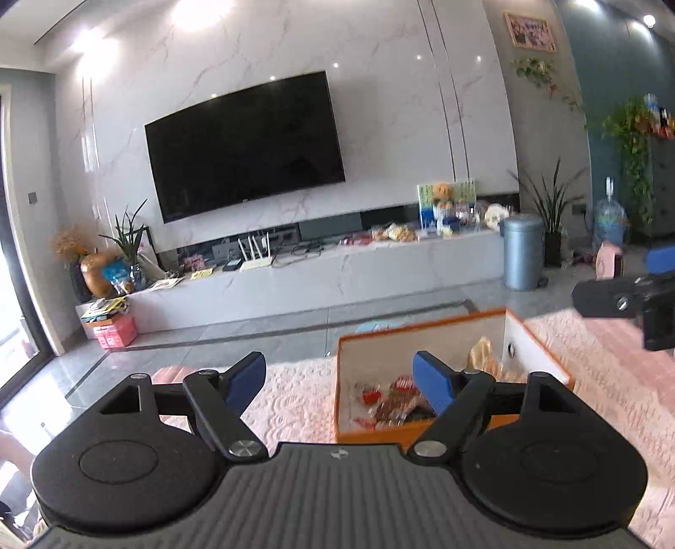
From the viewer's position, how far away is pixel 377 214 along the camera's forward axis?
1921mm

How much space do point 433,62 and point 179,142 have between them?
164.5 cm

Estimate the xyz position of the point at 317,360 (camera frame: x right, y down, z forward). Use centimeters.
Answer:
(-4.3, 15.8, 61.7)

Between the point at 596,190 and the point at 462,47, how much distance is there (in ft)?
4.79

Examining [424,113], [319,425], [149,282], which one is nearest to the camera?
[319,425]

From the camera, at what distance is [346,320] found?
5.447 feet

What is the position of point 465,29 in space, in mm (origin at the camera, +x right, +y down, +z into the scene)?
(832, -1643, 1431)

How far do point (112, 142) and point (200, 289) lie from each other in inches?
51.63

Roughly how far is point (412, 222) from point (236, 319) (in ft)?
4.15

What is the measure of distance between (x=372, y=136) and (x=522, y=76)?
119.1cm

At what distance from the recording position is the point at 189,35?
1425 millimetres

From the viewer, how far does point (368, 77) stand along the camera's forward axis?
1585mm

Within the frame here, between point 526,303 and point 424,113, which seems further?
point 424,113

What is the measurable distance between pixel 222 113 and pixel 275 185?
55.9 centimetres

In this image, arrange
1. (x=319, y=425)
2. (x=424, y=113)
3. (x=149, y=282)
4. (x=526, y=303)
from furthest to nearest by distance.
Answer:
(x=149, y=282)
(x=424, y=113)
(x=526, y=303)
(x=319, y=425)

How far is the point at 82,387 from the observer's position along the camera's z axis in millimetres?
1349

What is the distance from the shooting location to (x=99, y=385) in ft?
4.48

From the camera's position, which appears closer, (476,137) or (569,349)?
(569,349)

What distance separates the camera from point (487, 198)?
1846 millimetres

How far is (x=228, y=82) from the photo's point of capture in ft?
5.15

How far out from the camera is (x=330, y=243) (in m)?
1.97

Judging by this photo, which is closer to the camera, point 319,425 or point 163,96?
point 319,425

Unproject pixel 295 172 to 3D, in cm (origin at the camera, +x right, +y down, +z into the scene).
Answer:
(-24.9, -62.0, 171.8)
